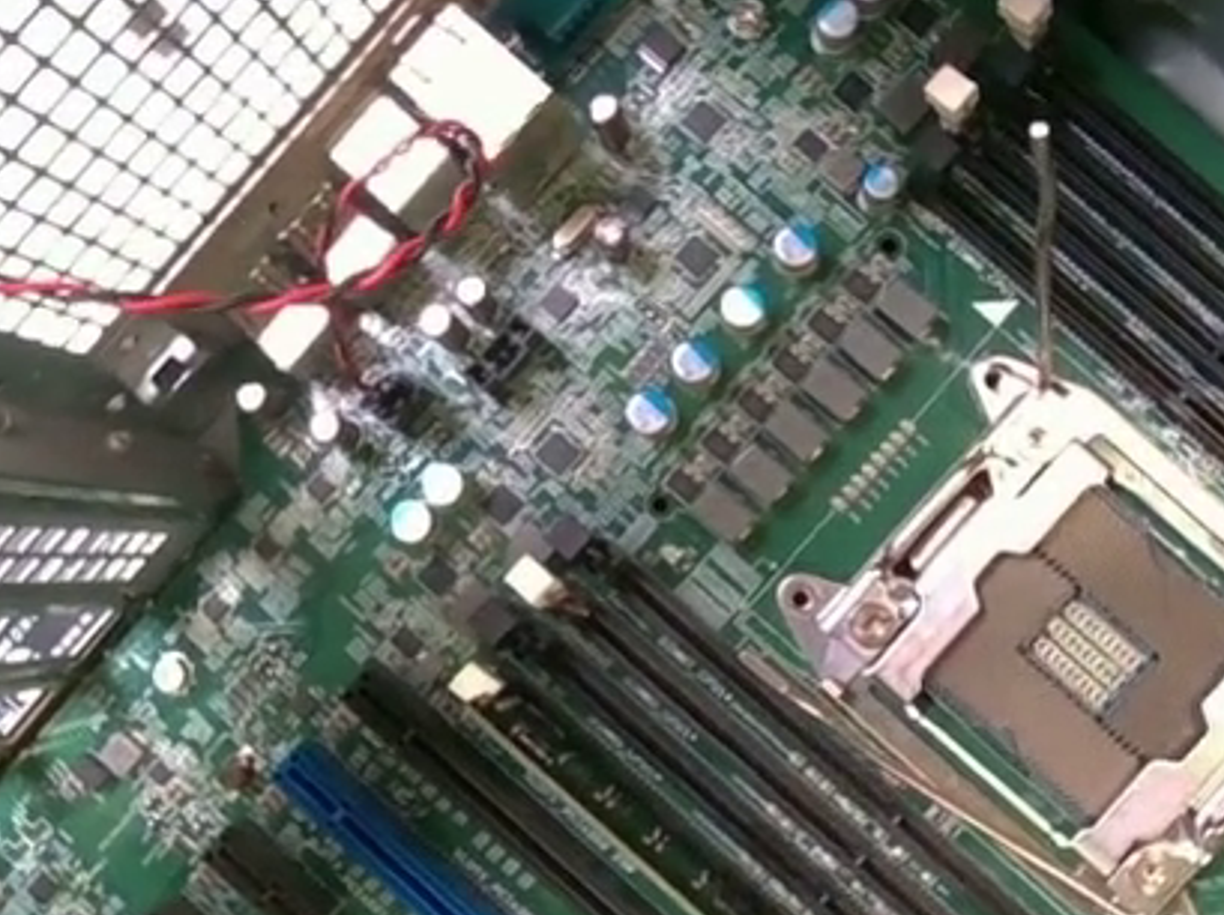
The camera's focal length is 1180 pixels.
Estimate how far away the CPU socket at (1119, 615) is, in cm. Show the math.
Physical size: about 7.9 cm
Endpoints: (948, 809), (1222, 500)
Size in pixels = sqrt((1222 - 948)^2 + (809 - 500)^2) = 413 px
Depth = focal length * physical size / size in pixels = 1180 * 7.9 / 413 = 22.6 cm
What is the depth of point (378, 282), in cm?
22.3
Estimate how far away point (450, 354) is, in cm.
23.1
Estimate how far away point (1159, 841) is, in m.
0.22
